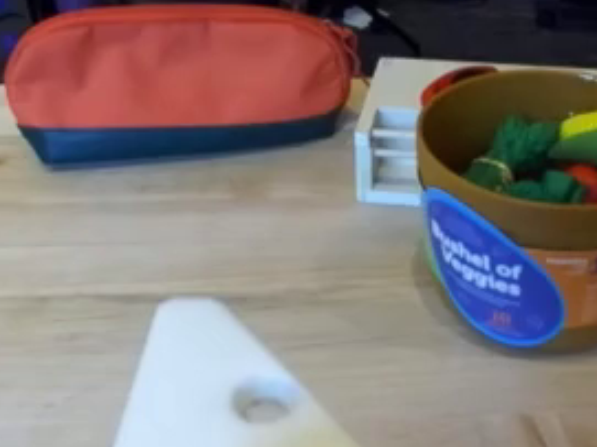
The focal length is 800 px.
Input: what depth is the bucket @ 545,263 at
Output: 0.351 m
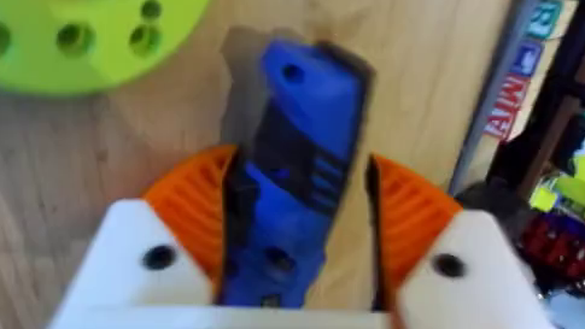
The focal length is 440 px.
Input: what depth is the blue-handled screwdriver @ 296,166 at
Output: 0.175 m
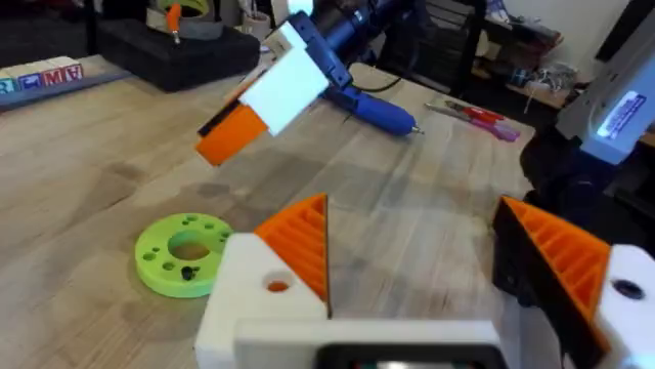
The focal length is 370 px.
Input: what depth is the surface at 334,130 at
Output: 0.622 m
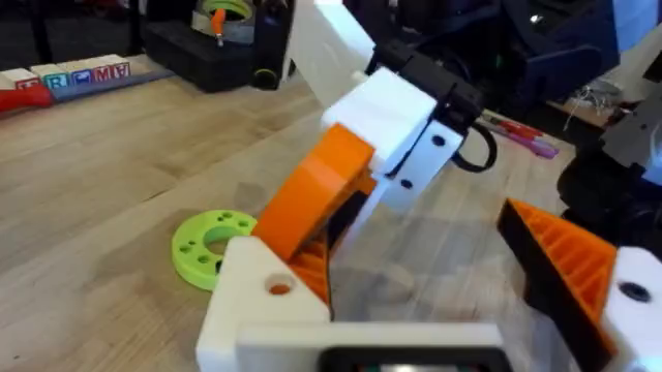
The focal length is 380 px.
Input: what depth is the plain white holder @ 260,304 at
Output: 0.103 m
